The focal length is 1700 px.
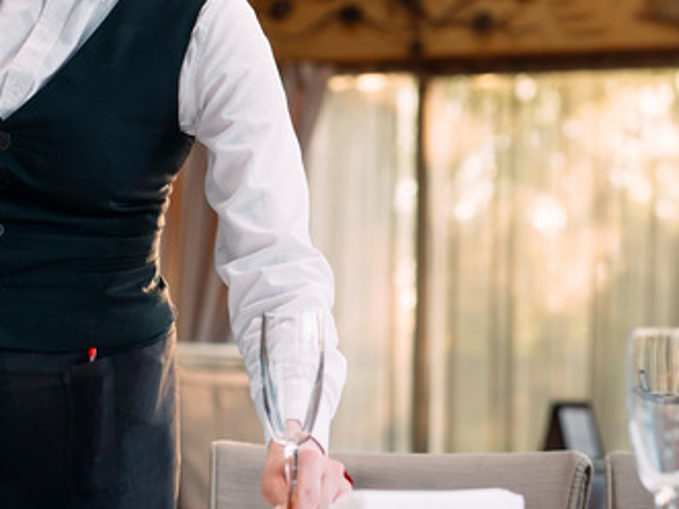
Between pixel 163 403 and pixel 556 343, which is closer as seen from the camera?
pixel 163 403

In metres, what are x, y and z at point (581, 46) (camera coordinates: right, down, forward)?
(0.99, -0.85, 6.92)

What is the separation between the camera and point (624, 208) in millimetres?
7098

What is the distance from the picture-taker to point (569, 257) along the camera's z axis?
7.16 m

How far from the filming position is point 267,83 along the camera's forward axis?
6.07ft

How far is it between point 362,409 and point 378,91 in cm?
140

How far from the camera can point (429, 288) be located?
7371 mm

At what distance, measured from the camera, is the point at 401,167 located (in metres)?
7.44

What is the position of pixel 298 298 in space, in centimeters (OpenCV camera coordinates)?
(-4, 5, 175)

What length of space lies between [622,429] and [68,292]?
5510 millimetres

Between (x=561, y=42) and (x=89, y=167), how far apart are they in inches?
211

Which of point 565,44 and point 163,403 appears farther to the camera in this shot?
point 565,44

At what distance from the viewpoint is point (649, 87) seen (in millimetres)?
7061

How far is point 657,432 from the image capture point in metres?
1.08

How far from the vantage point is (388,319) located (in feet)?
24.4

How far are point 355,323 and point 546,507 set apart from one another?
5438mm

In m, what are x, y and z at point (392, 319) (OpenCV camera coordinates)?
(0.23, 0.28, 7.43)

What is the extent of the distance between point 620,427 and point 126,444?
5373 mm

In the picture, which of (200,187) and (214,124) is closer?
(214,124)

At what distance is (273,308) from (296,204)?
0.44 feet

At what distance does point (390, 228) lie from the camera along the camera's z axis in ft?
24.4
